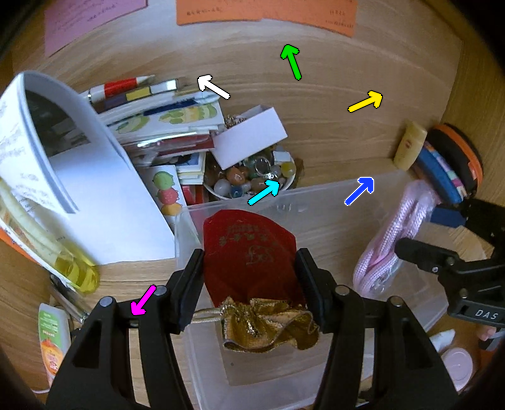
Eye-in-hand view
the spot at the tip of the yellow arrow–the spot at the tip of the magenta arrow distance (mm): 369
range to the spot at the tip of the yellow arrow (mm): 223
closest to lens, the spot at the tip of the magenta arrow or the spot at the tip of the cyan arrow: spot at the tip of the magenta arrow
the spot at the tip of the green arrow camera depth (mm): 163
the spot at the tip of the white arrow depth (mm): 178
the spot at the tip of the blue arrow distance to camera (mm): 175
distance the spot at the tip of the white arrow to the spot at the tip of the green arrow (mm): 106
